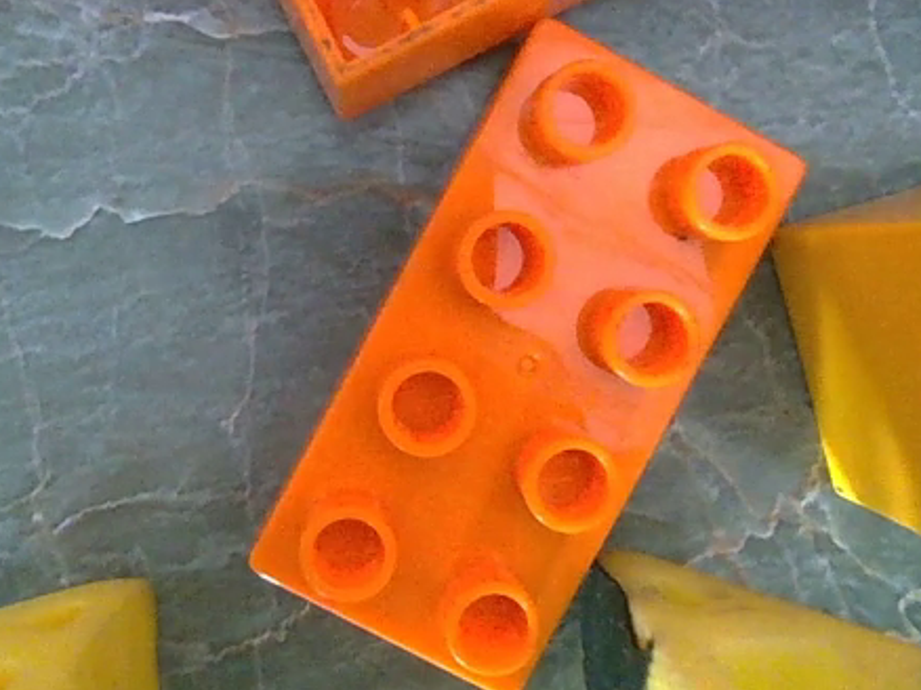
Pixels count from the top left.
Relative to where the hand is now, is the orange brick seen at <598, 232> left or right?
Right

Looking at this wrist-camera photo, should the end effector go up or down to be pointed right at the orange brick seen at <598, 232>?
Up

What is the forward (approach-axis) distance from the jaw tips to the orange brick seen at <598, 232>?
Approximately 0.6cm

